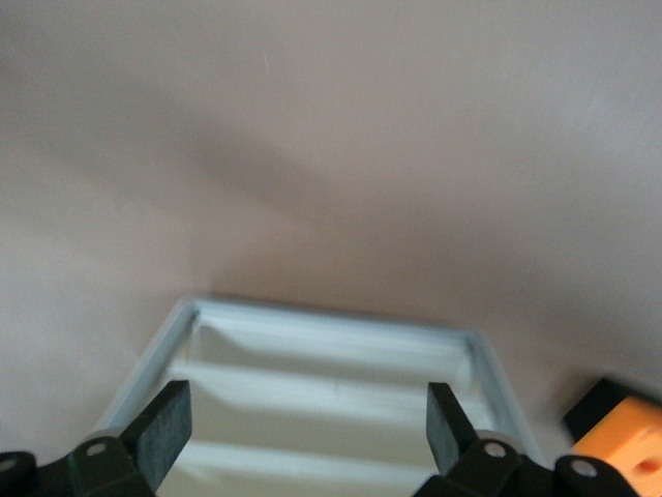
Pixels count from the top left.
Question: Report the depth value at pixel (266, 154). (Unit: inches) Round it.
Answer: I'd say 13 in.

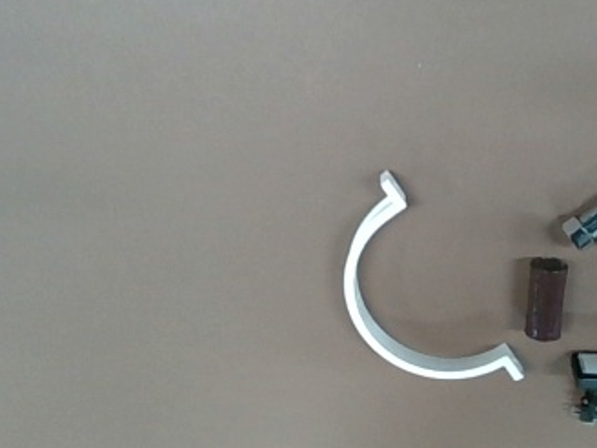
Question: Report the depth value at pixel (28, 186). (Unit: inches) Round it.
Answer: I'd say 24 in.

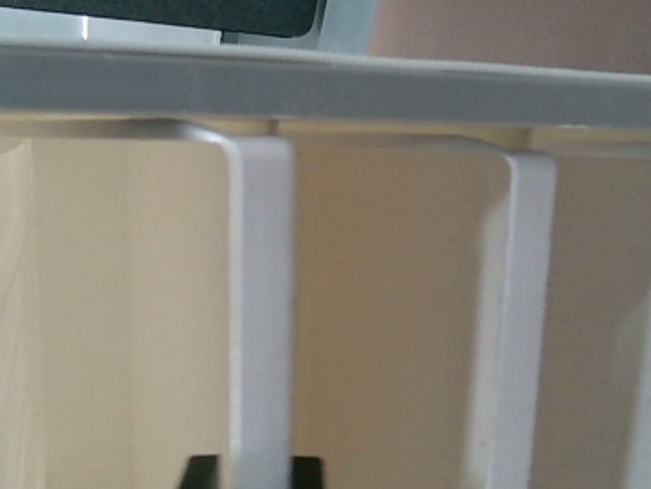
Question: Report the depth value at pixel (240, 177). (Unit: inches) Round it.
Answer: I'd say 5 in.

